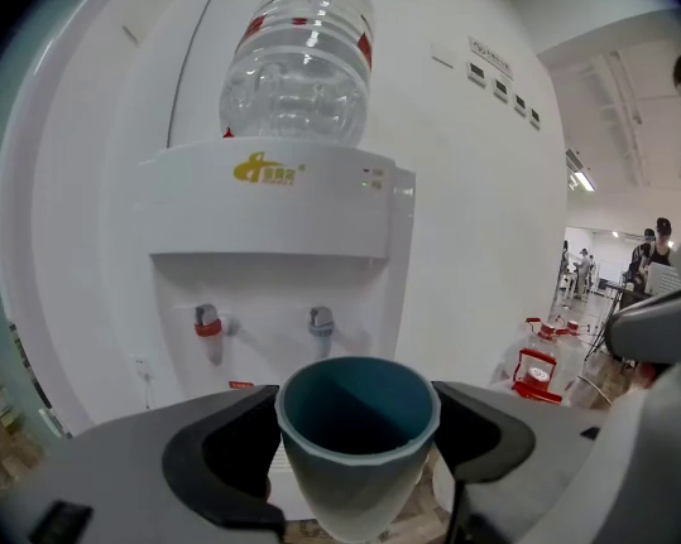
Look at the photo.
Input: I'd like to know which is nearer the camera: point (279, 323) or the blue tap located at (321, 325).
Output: the blue tap located at (321, 325)
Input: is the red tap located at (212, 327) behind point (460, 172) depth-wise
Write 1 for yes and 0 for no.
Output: 0
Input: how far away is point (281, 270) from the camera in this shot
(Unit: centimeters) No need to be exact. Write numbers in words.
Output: twenty-one centimetres
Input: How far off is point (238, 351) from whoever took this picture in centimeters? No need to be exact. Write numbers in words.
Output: twenty-two centimetres
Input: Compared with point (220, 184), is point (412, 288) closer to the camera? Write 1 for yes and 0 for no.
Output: 0
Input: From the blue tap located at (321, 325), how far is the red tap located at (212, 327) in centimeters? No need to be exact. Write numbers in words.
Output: ten centimetres
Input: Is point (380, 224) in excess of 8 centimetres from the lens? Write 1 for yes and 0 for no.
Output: 1
